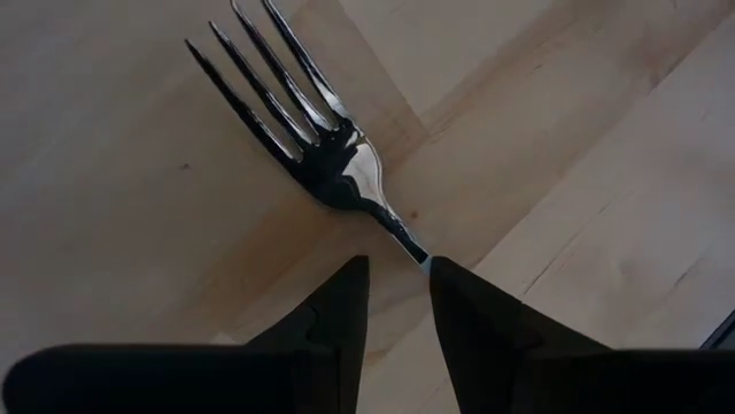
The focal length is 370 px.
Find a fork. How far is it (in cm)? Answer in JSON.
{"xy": [333, 162], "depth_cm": 8.7}
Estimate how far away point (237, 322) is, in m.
0.09
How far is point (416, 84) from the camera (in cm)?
9.2
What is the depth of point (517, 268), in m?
0.12
